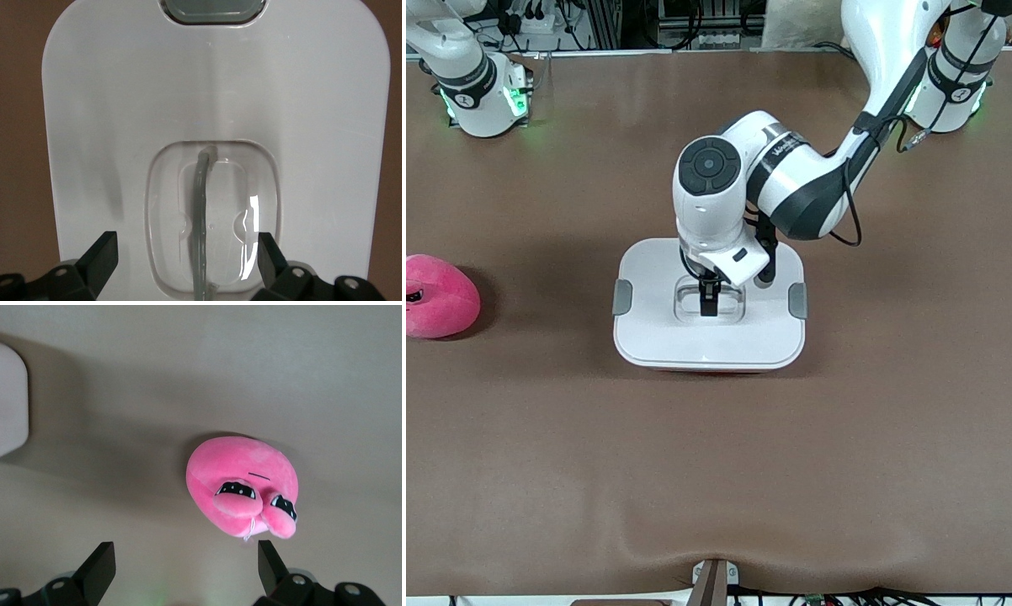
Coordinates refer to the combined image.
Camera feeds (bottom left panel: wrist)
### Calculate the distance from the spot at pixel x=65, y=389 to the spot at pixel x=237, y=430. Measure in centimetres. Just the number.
32.6

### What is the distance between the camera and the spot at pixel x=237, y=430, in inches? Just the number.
17.5

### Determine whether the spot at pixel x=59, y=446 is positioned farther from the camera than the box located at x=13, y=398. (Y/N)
Y.

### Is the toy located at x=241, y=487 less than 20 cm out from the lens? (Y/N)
N.

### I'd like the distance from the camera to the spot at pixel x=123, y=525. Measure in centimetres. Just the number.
54.2

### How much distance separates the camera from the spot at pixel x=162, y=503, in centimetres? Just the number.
51.3

